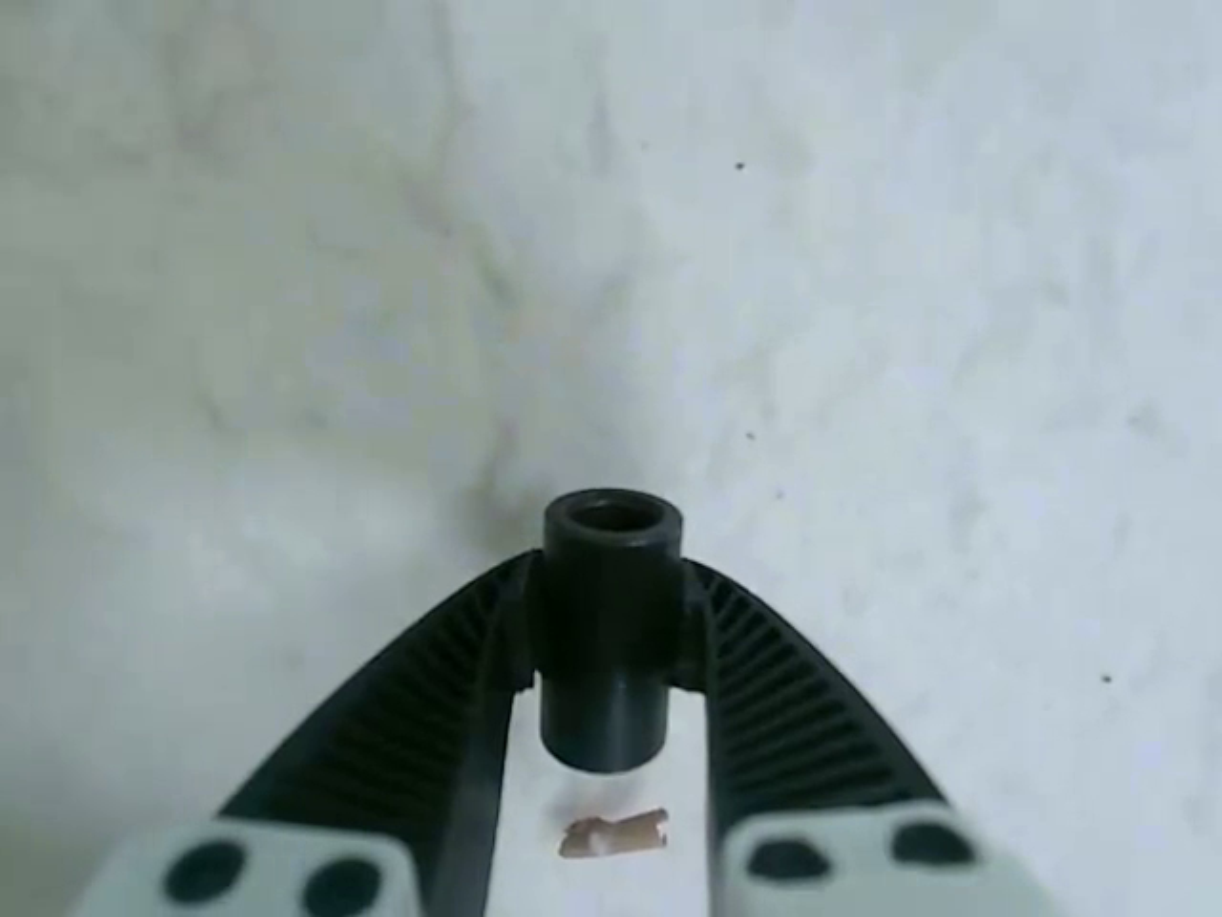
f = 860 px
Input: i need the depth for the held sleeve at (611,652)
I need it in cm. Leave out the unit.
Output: 11.5
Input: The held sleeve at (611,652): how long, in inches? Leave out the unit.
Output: 1.6
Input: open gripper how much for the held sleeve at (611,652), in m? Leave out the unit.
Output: 0.019
